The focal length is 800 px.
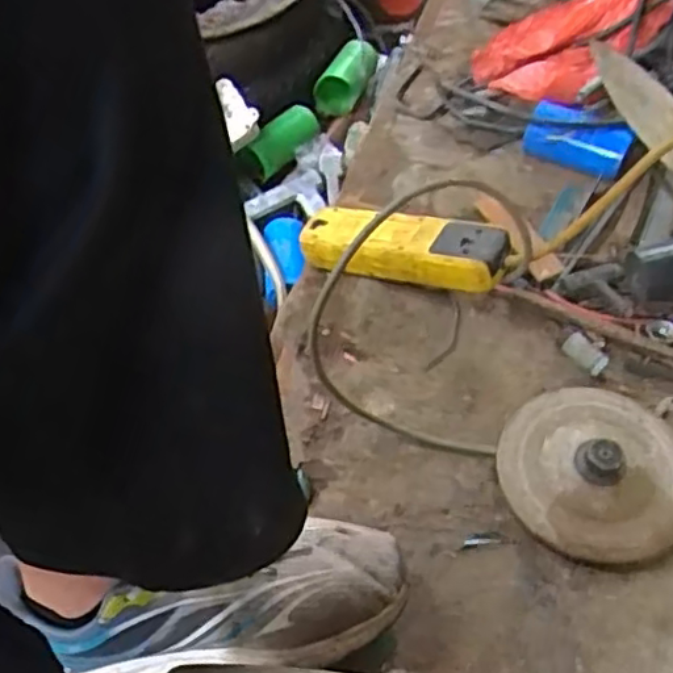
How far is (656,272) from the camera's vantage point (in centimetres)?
71.9

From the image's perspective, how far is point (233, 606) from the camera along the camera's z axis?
18.88 inches

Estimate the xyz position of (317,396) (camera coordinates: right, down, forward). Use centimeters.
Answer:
(-1.7, 5.3, 68.2)

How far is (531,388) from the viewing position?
675 millimetres

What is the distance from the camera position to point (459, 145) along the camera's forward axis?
2.834ft

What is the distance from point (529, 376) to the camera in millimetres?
682

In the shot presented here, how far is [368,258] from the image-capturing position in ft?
2.374

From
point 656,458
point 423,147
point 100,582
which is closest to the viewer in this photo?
point 100,582

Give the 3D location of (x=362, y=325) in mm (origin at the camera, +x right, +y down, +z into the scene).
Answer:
(22, -8, 715)

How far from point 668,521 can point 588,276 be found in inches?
9.39

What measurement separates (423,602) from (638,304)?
0.344 meters

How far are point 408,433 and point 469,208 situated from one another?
26.7 centimetres

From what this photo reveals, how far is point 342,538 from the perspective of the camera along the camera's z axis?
524 millimetres

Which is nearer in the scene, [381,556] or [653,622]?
[381,556]

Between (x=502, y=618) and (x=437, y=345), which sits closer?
(x=502, y=618)

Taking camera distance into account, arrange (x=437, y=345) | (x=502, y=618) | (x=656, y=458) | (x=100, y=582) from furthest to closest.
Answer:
(x=437, y=345), (x=656, y=458), (x=502, y=618), (x=100, y=582)

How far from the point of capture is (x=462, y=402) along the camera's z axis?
2.189 feet

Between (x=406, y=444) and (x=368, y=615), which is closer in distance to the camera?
(x=368, y=615)

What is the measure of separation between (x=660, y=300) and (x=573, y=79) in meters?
0.270

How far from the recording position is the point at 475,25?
100.5cm

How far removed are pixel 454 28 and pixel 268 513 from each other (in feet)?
2.683

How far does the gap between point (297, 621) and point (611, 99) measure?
62.0 cm

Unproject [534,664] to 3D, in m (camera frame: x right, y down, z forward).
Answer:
(0.137, 0.227, 0.538)
